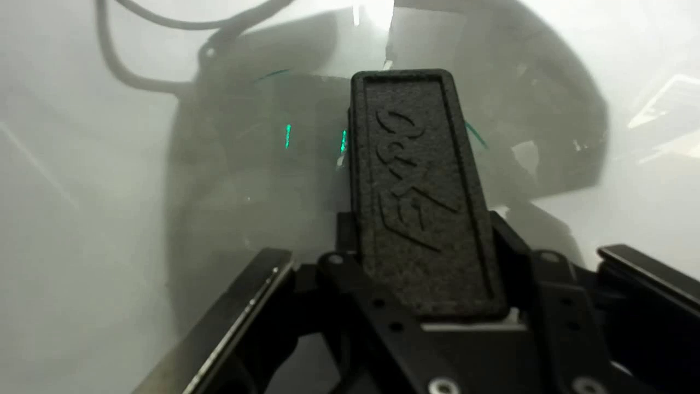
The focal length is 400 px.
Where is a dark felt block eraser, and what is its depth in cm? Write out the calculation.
Location: (419, 206)
Edges: (353, 210), (479, 184)
Span in the image = √((479 − 353)² + (210 − 184)²) = 129 px
Physical span ≈ 4.9 cm
Distance = focal length × physical span ÷ span in the image = 400 × 4.9 ÷ 129 = 15.2 cm
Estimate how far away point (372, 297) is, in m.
0.096
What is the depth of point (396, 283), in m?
0.134
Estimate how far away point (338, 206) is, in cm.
21.7
